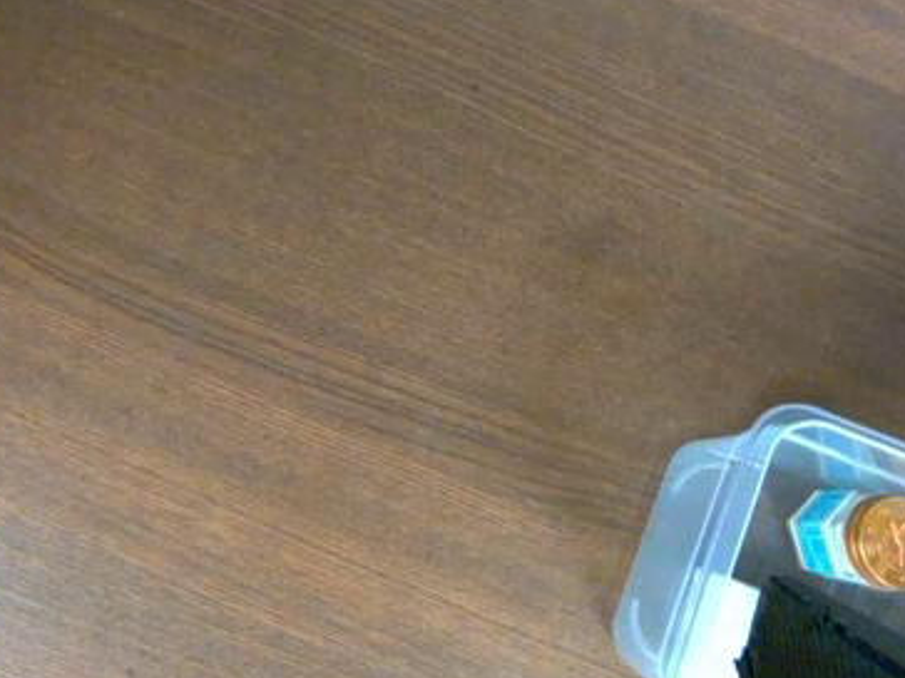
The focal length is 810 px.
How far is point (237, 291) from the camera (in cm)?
40.0
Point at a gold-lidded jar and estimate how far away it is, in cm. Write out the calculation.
Position in the image: (896, 547)
Edges: (895, 495), (895, 589)
Span in pixels = 589 - 495 = 94 px
Real span: about 4.0 cm
Distance = focal length * real span / span in pixels = 810 * 4.0 / 94 = 34.5 cm
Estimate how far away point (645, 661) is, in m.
0.361
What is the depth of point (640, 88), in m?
0.425
